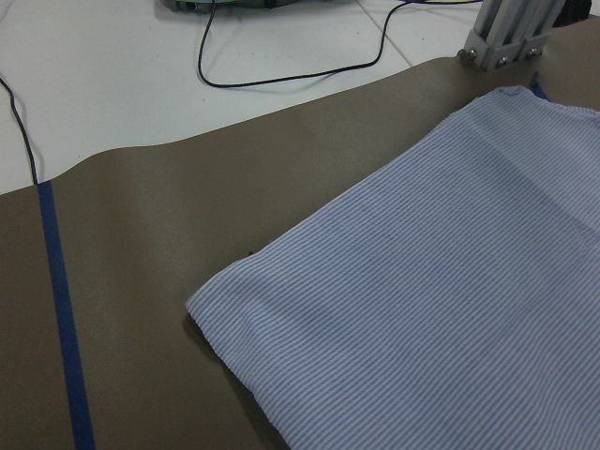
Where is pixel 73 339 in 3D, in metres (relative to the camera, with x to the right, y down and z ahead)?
(-0.136, 0.067, 0.261)

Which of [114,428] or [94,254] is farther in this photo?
[94,254]

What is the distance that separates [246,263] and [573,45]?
0.373 m

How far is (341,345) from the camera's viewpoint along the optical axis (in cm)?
25.8

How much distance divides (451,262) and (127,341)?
20.9 cm

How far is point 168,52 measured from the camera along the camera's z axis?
0.559m

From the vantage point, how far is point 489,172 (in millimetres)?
325

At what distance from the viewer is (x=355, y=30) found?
0.585 meters

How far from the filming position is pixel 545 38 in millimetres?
376

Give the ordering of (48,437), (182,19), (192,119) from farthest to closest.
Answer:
(182,19), (192,119), (48,437)

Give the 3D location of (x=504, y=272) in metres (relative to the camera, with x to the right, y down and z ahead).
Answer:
(0.133, 0.029, 0.283)

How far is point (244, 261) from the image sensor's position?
27.3 cm

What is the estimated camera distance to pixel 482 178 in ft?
1.058

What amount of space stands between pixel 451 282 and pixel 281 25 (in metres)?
0.453

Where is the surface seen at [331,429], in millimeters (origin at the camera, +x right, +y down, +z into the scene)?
(16, 108, 232)

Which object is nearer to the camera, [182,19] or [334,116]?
[334,116]

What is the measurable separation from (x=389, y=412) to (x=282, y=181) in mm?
172

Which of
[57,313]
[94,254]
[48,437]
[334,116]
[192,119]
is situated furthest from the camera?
[192,119]

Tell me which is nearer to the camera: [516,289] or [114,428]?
[114,428]

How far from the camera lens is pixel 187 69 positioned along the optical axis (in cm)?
54.1

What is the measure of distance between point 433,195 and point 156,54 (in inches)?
16.45

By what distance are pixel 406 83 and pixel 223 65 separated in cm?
26.6

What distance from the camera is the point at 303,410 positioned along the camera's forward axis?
0.238m
